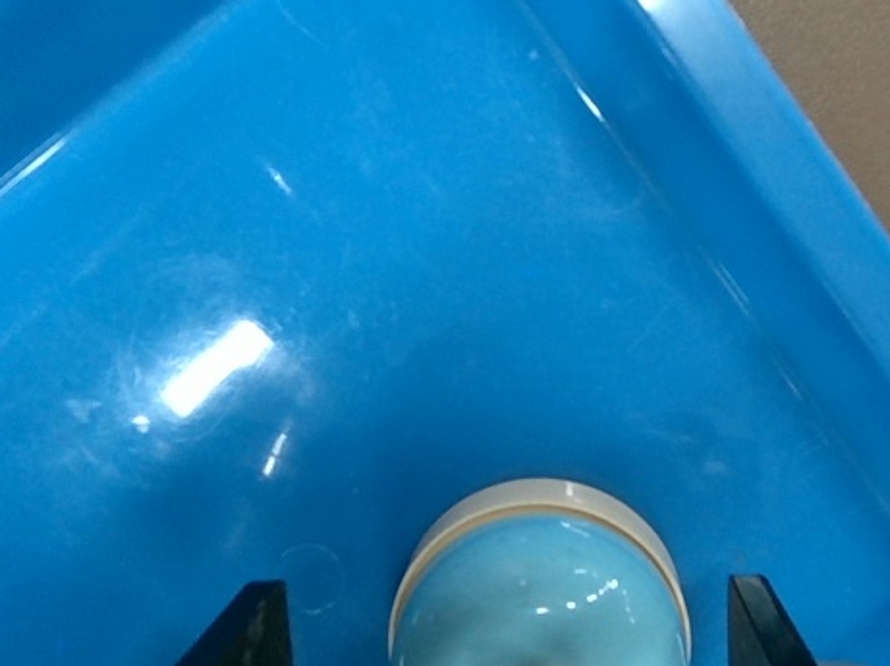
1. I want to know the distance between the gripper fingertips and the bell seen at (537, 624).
approx. 3.4 centimeters
